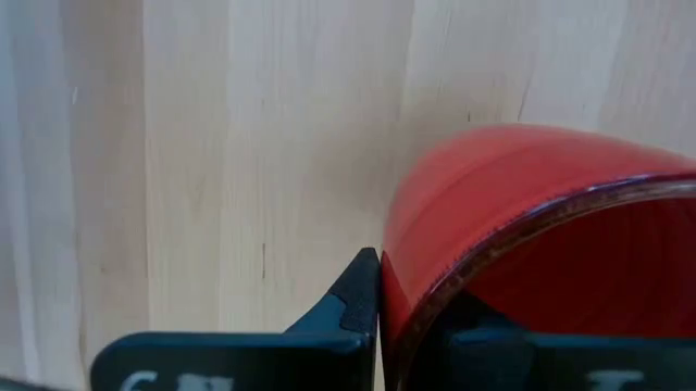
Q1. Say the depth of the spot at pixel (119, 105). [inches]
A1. About 7.9 in.

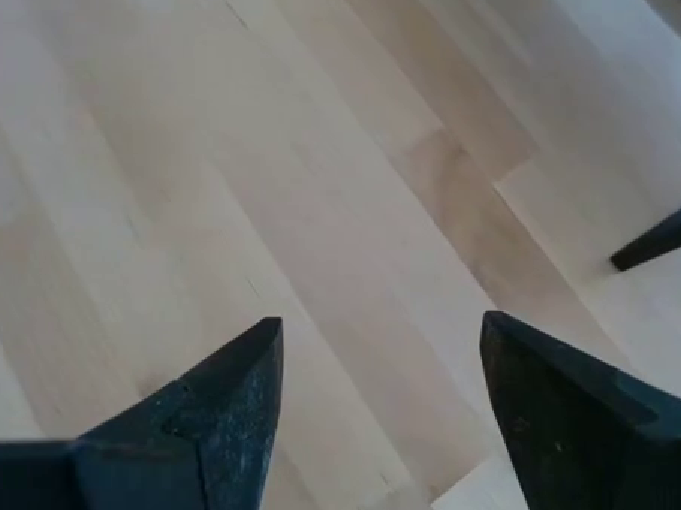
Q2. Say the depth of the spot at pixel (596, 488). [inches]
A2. About 2.7 in.

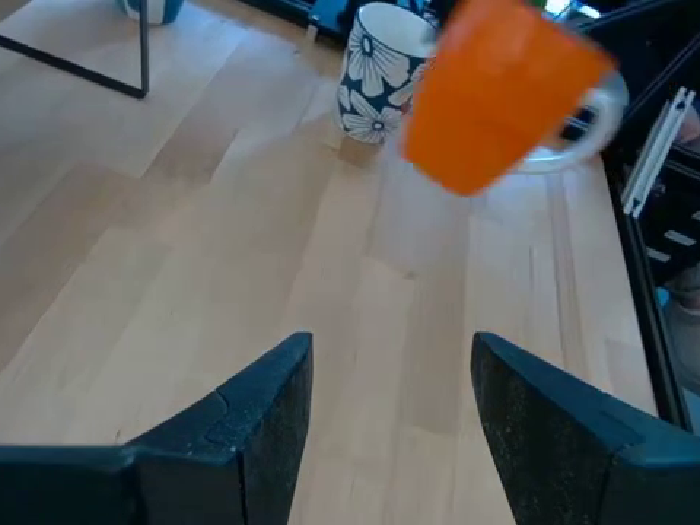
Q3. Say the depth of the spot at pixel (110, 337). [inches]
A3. About 11.7 in.

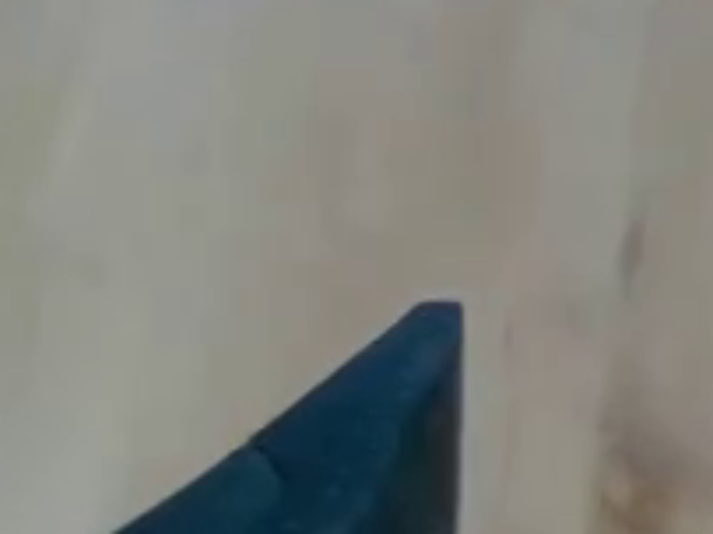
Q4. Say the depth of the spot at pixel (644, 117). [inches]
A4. About 15.6 in.

